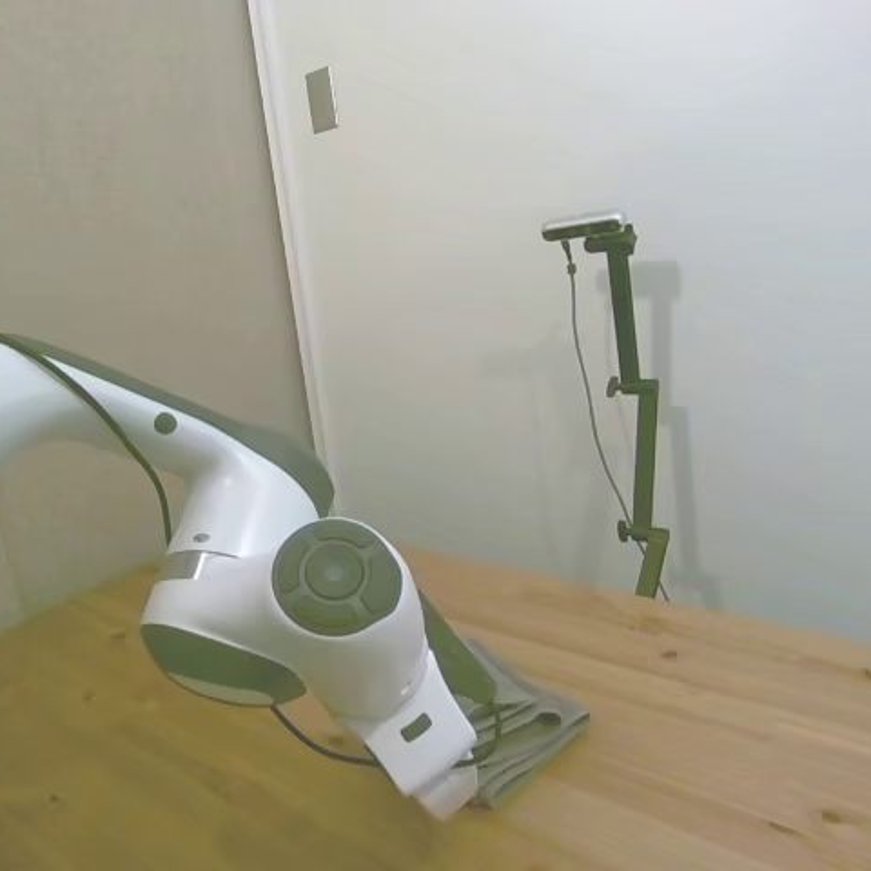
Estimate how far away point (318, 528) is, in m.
0.402
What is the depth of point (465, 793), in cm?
50.7
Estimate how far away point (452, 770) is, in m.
0.486
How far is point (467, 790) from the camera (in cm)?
50.5
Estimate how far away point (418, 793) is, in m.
0.480
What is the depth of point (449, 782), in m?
0.486
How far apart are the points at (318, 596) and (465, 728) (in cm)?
17.5
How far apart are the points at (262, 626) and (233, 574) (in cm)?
3.6
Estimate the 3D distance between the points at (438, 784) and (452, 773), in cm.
1.2
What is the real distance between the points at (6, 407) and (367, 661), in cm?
23.9
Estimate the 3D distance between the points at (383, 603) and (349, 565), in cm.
2.8
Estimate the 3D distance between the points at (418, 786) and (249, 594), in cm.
18.4
